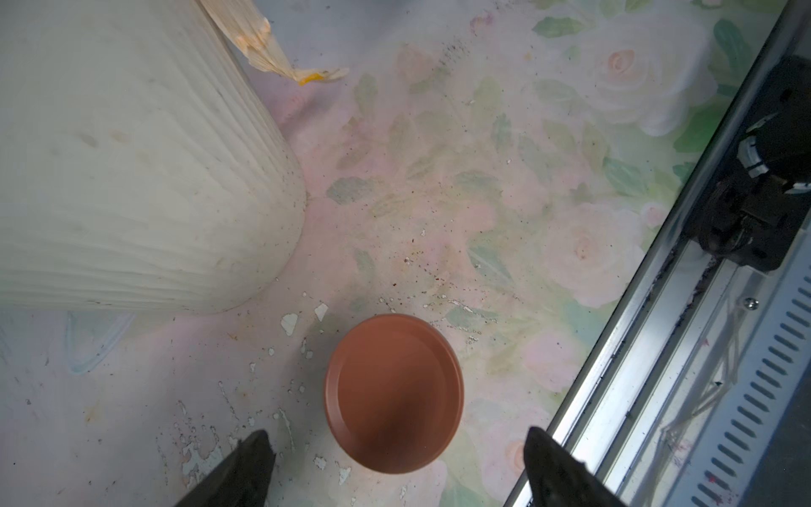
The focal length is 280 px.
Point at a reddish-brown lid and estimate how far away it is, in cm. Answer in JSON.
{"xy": [393, 382], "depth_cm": 17.1}
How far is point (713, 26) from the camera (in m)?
0.299
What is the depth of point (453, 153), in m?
0.304
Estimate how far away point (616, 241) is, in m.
0.267
